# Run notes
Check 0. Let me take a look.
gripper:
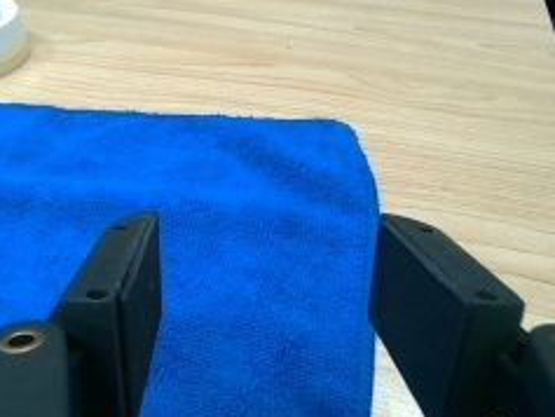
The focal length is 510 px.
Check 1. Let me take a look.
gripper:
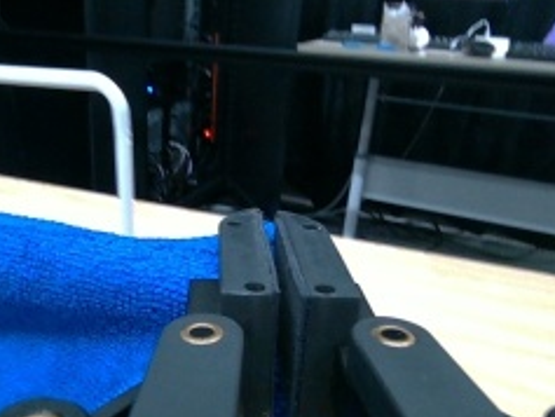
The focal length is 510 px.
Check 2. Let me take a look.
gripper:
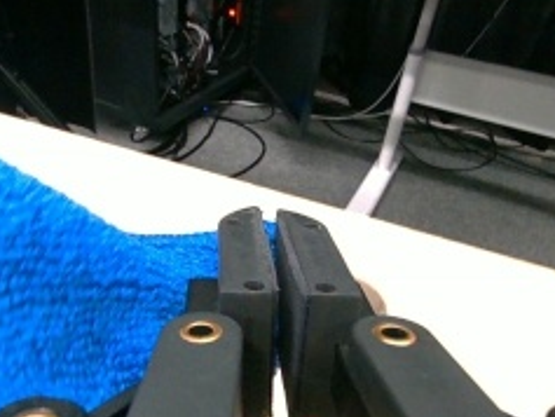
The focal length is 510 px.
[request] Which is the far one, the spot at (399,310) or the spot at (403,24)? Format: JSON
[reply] {"value": "spot at (403,24)"}
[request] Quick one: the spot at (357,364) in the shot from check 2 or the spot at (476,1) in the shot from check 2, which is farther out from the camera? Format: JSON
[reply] {"value": "spot at (476,1) in the shot from check 2"}
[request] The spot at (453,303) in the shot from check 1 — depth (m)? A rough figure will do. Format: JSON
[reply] {"value_m": 0.44}
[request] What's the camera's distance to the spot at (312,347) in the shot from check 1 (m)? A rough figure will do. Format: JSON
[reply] {"value_m": 0.08}
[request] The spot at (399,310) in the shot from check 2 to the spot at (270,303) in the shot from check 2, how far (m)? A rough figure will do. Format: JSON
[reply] {"value_m": 0.22}
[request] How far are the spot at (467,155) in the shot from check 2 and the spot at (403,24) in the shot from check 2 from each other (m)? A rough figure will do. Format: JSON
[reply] {"value_m": 0.49}
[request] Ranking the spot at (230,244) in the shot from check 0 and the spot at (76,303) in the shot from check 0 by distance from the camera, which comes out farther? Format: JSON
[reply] {"value": "spot at (230,244) in the shot from check 0"}
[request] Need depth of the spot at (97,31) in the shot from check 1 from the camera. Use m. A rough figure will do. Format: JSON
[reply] {"value_m": 1.53}
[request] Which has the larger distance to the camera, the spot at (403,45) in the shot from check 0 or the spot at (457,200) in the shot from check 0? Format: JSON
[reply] {"value": "spot at (403,45) in the shot from check 0"}
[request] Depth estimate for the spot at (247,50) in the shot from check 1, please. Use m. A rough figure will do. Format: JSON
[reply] {"value_m": 1.14}
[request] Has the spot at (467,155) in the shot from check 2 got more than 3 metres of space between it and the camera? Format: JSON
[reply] {"value": false}
